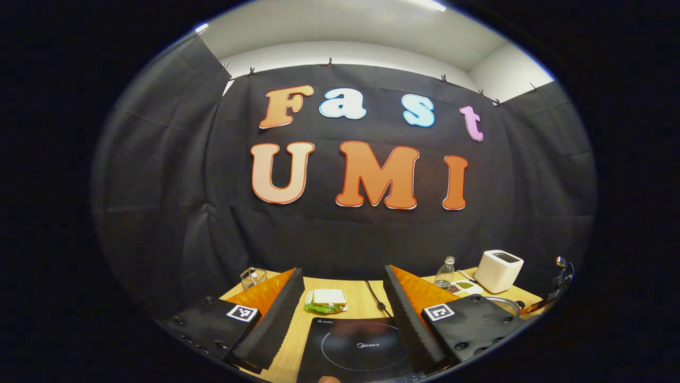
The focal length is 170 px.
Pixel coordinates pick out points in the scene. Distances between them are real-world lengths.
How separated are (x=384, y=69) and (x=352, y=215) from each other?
3.066ft

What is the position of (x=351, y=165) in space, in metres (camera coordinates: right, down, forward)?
(0.046, -0.121, 0.661)

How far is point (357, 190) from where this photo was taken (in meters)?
0.661

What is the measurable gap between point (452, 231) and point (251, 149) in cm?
107.1

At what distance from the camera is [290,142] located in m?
0.699

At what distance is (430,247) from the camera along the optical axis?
26.18 inches

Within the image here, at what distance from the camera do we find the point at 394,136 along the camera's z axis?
67.6 cm

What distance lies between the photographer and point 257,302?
0.075 meters

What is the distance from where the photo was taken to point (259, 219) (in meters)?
0.712

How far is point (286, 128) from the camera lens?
0.705 metres

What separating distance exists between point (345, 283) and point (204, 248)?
0.645 meters

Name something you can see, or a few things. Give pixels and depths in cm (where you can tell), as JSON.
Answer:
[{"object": "sandwich", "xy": [325, 300], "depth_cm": 42.6}, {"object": "power cord", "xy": [379, 304]}, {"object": "cooktop", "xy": [356, 348]}, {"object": "small wire basket", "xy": [252, 276]}]

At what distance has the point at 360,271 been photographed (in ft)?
2.241

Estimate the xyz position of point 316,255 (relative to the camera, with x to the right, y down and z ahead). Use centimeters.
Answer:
(-10.2, 31.3, 68.7)

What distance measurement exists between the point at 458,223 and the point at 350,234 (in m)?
0.526
